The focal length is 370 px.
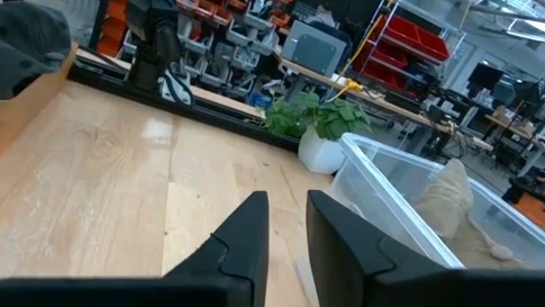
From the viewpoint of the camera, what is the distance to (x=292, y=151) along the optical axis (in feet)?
2.265

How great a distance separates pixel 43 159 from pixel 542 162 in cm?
536.0

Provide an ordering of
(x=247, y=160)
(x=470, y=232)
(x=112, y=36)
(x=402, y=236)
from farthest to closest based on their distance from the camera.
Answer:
(x=112, y=36) > (x=247, y=160) > (x=470, y=232) > (x=402, y=236)

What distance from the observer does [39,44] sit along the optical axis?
39.2 cm

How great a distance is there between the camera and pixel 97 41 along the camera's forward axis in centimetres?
235.0

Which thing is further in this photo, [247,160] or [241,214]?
[247,160]

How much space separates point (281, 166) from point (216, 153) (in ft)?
0.395

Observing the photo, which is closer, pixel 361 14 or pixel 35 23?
pixel 35 23

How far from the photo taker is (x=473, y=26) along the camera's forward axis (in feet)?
15.006

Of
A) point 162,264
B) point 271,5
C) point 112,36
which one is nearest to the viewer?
point 162,264

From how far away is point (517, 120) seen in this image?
456.1 cm

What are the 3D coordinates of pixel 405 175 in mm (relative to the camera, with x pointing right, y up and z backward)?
(138, -23, -393)

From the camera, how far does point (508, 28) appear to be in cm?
452.0

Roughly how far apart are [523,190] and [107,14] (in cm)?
397.1

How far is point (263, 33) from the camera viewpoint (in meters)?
2.117

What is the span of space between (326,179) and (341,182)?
0.966ft

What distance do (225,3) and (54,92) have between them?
175.7 cm

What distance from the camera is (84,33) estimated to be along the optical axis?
8.083 ft

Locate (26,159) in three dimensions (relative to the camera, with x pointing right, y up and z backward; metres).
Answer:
(-0.249, -0.006, -0.349)

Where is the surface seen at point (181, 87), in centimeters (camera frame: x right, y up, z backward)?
(-16.2, 11.7, -63.0)

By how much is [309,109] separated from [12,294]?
620 mm

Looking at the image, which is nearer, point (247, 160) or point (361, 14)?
point (247, 160)

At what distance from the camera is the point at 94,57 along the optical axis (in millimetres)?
661
